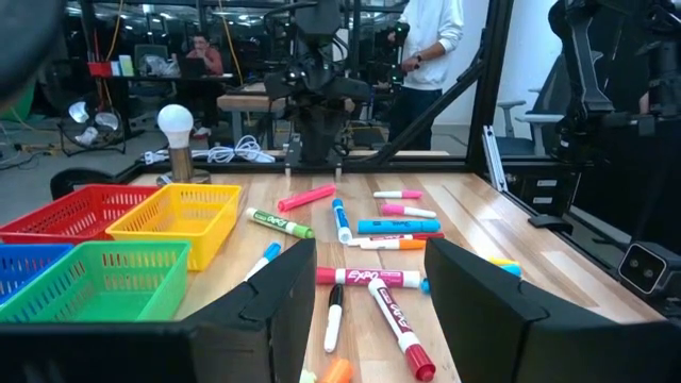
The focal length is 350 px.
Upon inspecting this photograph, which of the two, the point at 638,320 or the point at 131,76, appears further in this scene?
the point at 131,76

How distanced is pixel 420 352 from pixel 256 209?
374mm

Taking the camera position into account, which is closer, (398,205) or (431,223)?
(431,223)

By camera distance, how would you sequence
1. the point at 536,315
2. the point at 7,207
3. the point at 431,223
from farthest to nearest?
1. the point at 7,207
2. the point at 431,223
3. the point at 536,315

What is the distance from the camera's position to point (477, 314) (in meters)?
0.075

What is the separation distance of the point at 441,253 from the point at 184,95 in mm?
4536

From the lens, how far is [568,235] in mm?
508

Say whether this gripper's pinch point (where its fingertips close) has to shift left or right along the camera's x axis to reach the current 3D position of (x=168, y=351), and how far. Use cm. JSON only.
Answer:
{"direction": "left", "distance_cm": 2.8}

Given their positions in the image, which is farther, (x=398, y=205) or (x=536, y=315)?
(x=398, y=205)

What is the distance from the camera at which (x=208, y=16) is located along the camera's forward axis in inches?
151.12

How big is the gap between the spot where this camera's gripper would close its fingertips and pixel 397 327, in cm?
22.6

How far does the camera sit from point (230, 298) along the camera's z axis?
0.219 feet

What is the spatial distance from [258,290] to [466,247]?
0.447 metres

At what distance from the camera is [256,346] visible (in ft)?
0.174

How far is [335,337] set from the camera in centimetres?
30.9

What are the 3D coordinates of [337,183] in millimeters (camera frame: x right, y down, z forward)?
(-10, -23, 694)

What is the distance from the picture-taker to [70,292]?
325mm

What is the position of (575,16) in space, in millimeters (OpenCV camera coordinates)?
(485, -373, 711)

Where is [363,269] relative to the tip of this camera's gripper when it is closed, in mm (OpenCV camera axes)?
(13, 66, 282)

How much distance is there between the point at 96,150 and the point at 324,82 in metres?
4.202

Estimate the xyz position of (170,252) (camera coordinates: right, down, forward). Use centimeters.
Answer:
(-17.9, 6.0, 35.6)

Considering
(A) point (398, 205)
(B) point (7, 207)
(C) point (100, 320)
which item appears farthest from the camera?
(B) point (7, 207)

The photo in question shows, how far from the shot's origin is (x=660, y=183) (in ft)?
6.492

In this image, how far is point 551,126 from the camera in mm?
1867

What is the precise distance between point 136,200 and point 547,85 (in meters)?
2.437

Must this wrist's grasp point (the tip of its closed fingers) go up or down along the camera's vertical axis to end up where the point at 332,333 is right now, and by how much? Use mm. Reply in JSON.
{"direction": "down", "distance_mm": 106}

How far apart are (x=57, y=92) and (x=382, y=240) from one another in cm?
464.1
